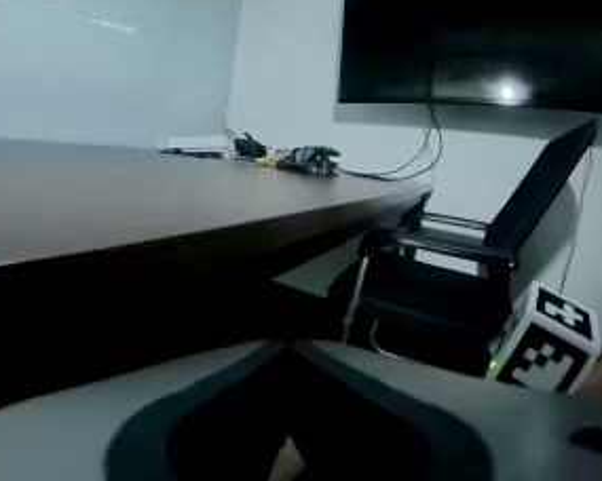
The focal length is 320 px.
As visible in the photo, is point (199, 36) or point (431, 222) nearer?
point (431, 222)

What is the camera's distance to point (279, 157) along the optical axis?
990mm

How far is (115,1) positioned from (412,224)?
4.933 ft

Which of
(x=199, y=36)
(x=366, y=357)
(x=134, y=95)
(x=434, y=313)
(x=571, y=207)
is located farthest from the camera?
(x=199, y=36)

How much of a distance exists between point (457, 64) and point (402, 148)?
1.248 ft

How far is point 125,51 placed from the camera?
3.507ft

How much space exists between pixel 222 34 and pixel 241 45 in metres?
0.13

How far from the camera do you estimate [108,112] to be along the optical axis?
1.10 metres

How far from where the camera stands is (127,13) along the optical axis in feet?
3.31

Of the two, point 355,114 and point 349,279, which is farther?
point 355,114

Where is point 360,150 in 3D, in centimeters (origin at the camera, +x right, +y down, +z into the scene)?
(25.2, -37.2, 129.2)

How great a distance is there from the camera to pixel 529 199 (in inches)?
29.63

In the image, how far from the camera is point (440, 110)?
3.538 ft

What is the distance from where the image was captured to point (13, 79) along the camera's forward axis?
75.4 cm

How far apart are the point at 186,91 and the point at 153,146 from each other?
0.34 meters

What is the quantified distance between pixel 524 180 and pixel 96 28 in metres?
1.67

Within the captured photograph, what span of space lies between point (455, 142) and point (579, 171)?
0.46 m

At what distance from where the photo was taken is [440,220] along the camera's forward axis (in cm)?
114.8

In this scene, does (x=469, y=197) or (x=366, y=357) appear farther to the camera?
(x=469, y=197)

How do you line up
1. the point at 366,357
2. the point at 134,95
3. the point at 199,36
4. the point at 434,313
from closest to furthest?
the point at 366,357 < the point at 434,313 < the point at 134,95 < the point at 199,36

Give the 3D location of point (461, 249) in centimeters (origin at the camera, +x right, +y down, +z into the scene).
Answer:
(35.9, 2.9, 68.5)

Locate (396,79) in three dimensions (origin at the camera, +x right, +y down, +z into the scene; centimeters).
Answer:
(35.9, -58.5, 105.4)

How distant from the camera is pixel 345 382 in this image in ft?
0.30
